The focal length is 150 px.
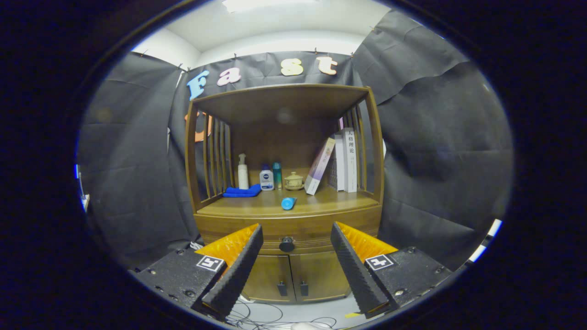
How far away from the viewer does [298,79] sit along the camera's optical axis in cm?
113.8

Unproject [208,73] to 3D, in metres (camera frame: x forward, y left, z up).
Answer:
(0.973, 0.916, 1.108)

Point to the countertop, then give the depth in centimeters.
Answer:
(316,203), 42.6 centimeters

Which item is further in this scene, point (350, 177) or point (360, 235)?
point (350, 177)

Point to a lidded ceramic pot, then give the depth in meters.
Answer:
(294, 180), 0.615 meters

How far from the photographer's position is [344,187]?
0.54 meters

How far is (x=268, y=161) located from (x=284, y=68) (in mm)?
1173

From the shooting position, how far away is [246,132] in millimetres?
672

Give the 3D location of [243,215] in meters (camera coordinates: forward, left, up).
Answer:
(0.348, 0.141, -0.145)

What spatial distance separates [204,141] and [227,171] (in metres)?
0.24

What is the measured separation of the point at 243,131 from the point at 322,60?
4.260 ft

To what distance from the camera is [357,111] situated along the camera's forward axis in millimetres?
455

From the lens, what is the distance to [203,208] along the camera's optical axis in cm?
36.8

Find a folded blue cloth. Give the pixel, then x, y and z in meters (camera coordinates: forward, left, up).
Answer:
(242, 191), at (0.543, 0.216, -0.108)

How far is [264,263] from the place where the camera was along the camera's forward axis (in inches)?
12.95

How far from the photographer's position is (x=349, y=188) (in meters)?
0.51

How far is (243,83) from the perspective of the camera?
1073 millimetres

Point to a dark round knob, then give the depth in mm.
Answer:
(286,244), 299 mm

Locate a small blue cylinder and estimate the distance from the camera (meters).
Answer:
(289, 203), 0.378 meters

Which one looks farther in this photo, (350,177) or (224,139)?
(224,139)

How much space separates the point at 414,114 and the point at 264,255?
102.5 cm

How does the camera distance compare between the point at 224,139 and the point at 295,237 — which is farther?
the point at 224,139

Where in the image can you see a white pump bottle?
(242, 172)
